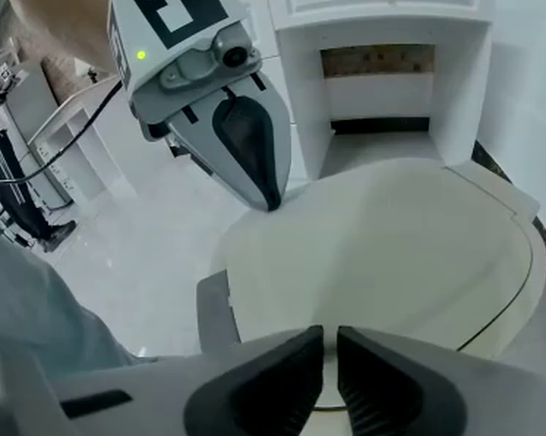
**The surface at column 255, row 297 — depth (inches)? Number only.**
5.8

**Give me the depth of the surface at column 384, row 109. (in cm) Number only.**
107.1

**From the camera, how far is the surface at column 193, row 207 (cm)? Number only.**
120.9

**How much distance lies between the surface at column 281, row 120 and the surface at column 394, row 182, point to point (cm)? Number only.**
11.3

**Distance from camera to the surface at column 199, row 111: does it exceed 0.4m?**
No.

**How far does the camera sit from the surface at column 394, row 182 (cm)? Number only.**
17.0

